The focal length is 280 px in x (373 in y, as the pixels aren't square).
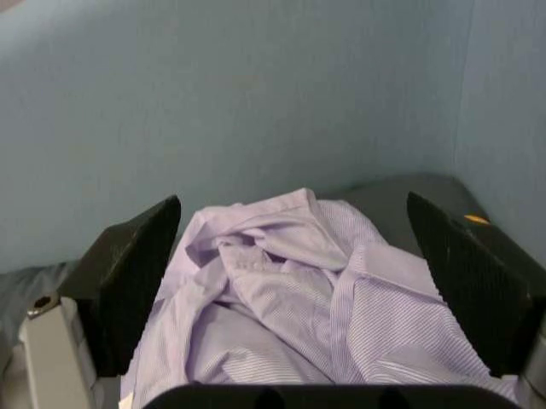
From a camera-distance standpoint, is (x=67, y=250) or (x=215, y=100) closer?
(x=215, y=100)

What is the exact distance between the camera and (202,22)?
390 mm

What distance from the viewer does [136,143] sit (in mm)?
511

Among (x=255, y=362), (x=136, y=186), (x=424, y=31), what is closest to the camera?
(x=255, y=362)

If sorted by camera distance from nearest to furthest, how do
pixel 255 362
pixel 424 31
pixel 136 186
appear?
pixel 255 362 → pixel 424 31 → pixel 136 186

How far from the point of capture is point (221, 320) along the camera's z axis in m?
0.336

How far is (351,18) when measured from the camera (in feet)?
1.268

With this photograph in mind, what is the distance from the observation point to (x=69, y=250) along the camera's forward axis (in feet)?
2.191

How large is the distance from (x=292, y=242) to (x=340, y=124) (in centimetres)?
18.9

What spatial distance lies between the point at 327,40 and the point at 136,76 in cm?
29.6

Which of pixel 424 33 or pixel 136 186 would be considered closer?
pixel 424 33

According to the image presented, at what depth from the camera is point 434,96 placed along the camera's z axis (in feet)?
1.439

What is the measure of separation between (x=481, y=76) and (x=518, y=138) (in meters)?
0.083

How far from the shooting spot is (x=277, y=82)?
440mm

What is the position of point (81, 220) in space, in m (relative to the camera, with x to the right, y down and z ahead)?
(-0.422, 0.023, 0.617)

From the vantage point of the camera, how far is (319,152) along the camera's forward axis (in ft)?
1.661

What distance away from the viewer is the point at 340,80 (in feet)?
1.427

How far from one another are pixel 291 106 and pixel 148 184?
12.39 inches

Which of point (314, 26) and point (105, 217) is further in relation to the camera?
point (105, 217)

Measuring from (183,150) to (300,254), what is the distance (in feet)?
0.901

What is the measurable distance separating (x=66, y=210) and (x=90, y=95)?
25.0cm

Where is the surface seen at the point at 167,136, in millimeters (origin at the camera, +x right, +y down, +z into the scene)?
(-184, -94, 498)

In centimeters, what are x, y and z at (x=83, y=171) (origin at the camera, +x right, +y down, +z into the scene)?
(-37.2, -5.2, 54.9)
